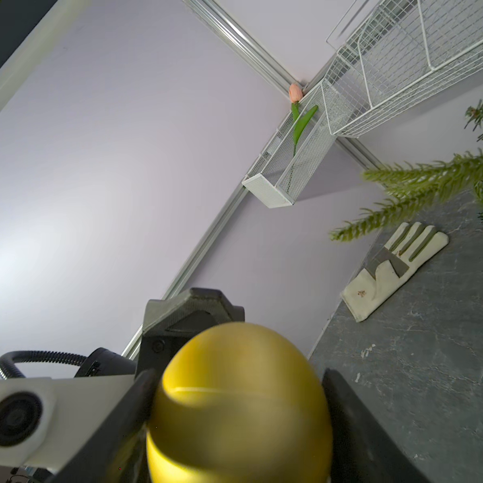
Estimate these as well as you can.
Determine how far the end effector tips are from the shiny gold ball at <240, 418>. In m, please. No need to be exact. Return JSON. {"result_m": 0.03}
